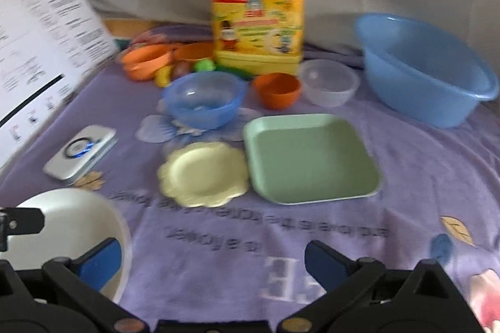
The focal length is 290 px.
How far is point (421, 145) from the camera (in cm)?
31.2
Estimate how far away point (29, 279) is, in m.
0.074
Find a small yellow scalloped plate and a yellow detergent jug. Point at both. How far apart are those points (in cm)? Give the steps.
Small yellow scalloped plate: pixel (204, 173), depth: about 31.1 cm
Yellow detergent jug: pixel (257, 2), depth: about 37.2 cm
Difference across the image: about 27.1 cm
Depth difference = 37.2 - 31.1 = 6.1 cm
Total distance = sqrt(difference across the image^2 + depth difference^2) = sqrt(27.1^2 + 6.1^2) = 27.8 cm
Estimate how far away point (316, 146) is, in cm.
32.6
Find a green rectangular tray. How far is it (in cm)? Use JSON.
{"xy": [302, 158], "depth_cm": 31.6}
